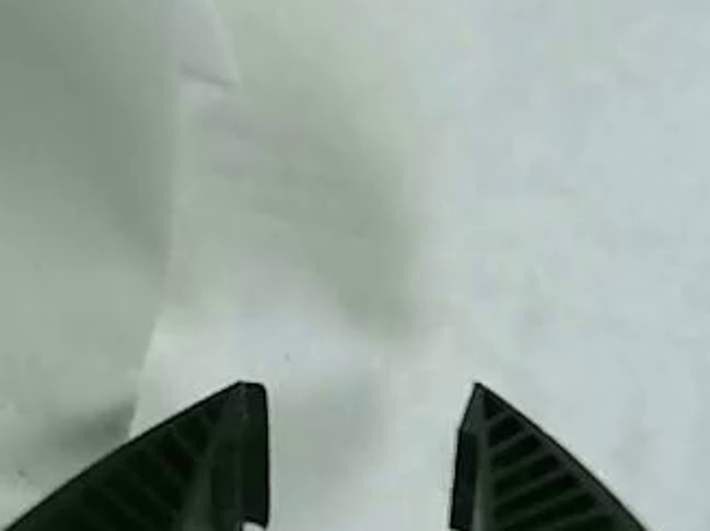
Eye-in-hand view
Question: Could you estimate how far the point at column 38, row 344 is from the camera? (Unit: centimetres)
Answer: Approximately 14.1 centimetres

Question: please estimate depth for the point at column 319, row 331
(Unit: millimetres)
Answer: Approximately 139 millimetres

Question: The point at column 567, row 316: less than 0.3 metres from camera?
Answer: Yes

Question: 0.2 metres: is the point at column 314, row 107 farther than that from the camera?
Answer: No

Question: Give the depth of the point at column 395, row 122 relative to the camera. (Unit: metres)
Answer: Approximately 0.128 metres

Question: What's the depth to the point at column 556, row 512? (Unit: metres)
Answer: Approximately 0.106 metres

